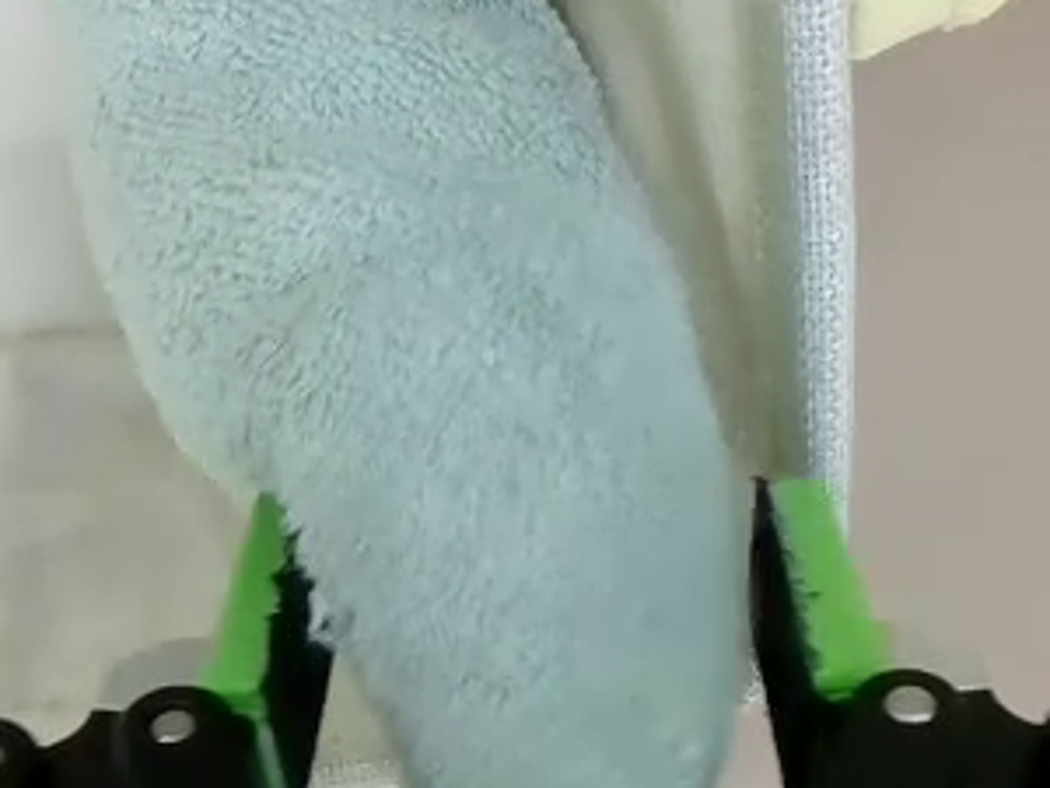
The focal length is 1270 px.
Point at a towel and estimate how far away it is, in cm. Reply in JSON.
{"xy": [397, 302], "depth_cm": 12.7}
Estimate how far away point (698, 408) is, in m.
0.131
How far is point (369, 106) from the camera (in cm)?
14.3
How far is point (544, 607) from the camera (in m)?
0.113
